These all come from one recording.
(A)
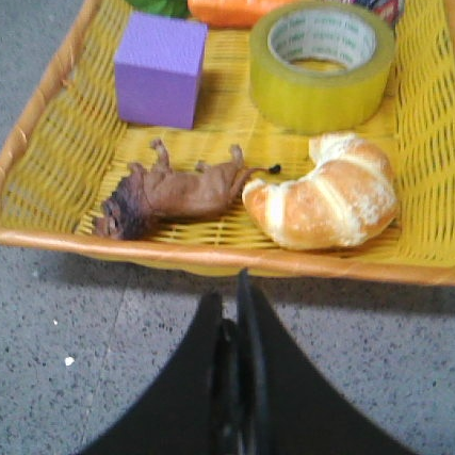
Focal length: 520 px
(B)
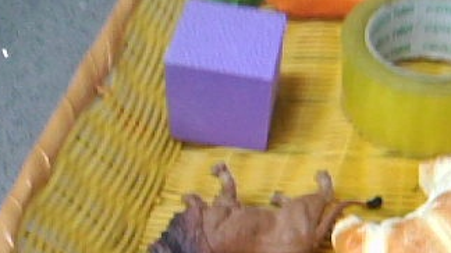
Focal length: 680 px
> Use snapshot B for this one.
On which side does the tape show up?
right
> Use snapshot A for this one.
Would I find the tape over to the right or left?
right
